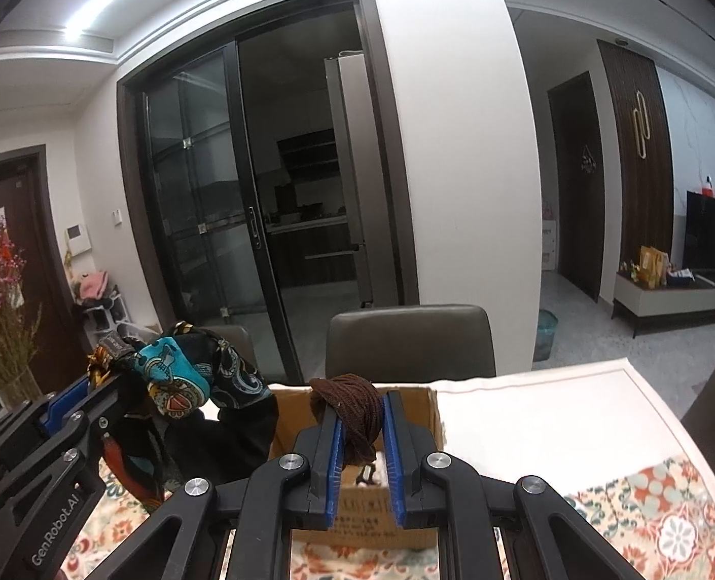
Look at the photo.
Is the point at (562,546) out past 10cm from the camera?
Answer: no
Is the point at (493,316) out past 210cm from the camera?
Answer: no
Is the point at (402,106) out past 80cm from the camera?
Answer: yes
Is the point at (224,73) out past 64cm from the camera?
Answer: yes
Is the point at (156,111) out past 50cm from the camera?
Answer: yes
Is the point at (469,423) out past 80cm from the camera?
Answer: no
